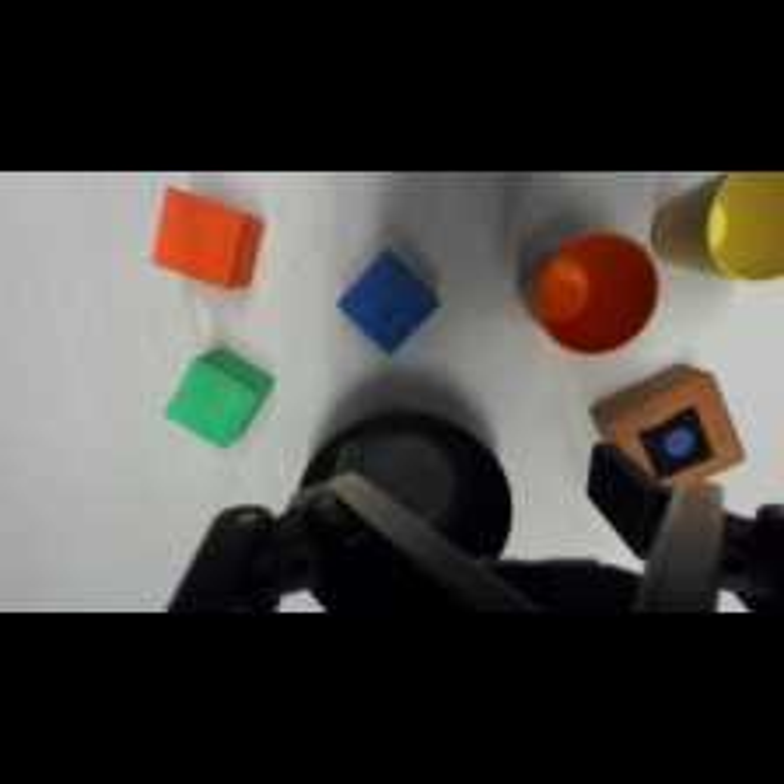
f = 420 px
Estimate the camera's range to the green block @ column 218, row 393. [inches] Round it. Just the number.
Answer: 13
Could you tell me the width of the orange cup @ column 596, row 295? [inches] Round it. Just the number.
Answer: 4
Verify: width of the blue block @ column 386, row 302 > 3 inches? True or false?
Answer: False.
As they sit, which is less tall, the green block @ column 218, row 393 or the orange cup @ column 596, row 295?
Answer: green block
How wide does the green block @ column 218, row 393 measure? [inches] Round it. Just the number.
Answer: 2
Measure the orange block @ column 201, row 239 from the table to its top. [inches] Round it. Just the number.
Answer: 2
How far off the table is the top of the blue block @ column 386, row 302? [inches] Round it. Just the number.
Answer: 2
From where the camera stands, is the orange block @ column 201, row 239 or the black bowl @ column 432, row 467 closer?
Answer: orange block
